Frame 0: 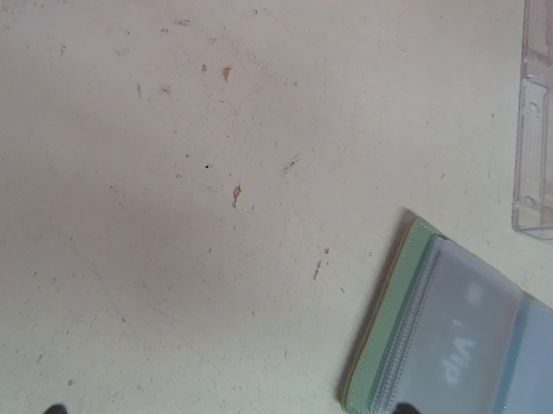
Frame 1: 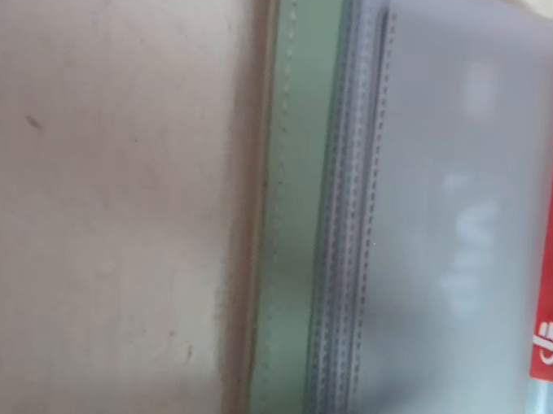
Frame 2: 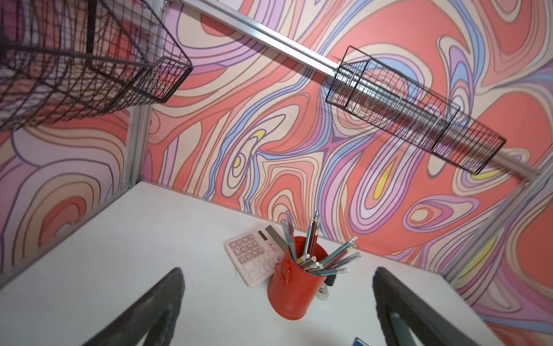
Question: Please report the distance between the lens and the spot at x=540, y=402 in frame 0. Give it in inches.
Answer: 10.3 in.

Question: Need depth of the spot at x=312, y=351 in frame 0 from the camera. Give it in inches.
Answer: 8.6 in.

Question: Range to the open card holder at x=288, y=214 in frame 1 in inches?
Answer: 4.3 in.

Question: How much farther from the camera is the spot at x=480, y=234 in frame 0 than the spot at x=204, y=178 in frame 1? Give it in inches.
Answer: 6.5 in.

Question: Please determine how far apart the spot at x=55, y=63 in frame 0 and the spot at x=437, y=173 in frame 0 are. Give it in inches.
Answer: 8.7 in.

